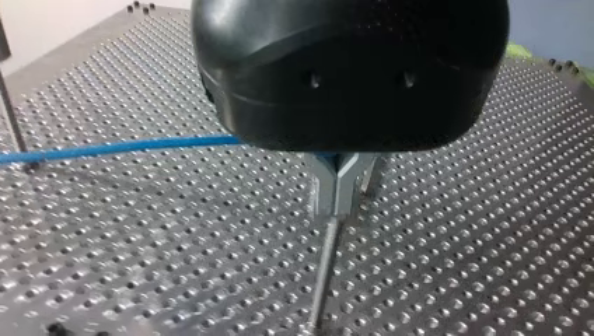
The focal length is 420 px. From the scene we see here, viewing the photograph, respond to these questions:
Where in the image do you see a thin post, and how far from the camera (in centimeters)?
(322,268), 24.7 centimeters

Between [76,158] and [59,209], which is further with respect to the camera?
[76,158]

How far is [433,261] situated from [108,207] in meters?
0.273

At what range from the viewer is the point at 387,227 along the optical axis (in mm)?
376

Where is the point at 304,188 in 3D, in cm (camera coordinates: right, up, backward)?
(0.4, -1.0, -40.7)

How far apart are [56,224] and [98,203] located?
36mm

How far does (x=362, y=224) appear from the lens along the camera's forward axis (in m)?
0.374

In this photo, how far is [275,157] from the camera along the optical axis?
44.4cm

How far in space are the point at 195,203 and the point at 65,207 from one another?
4.10 inches

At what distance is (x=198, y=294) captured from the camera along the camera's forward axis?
0.298 m

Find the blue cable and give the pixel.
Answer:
[119, 149]

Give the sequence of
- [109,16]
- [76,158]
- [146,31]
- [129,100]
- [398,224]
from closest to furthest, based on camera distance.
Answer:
1. [398,224]
2. [76,158]
3. [129,100]
4. [146,31]
5. [109,16]

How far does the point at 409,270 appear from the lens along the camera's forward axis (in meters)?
0.335

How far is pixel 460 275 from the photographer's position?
0.341m

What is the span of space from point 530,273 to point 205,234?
265 millimetres

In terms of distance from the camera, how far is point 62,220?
0.341m

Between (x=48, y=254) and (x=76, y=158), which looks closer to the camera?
(x=48, y=254)

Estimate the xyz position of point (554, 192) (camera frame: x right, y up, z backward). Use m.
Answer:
(0.264, -0.016, -0.445)

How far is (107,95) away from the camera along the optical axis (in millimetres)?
514
